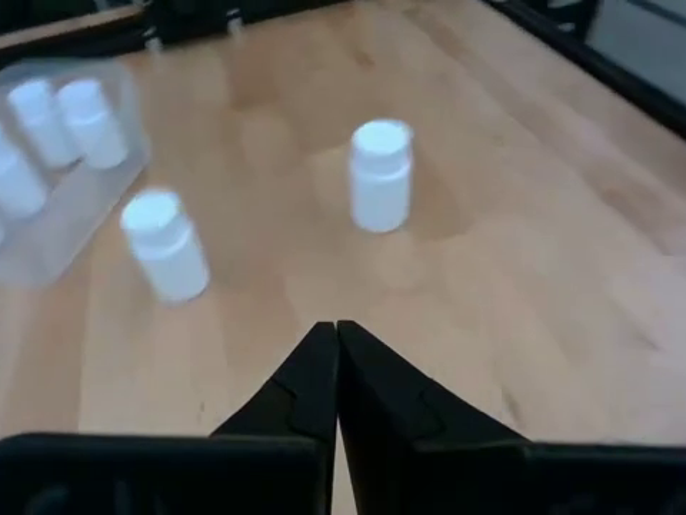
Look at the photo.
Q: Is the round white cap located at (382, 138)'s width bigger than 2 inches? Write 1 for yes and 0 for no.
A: 0
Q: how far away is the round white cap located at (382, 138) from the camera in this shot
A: 11.6 inches
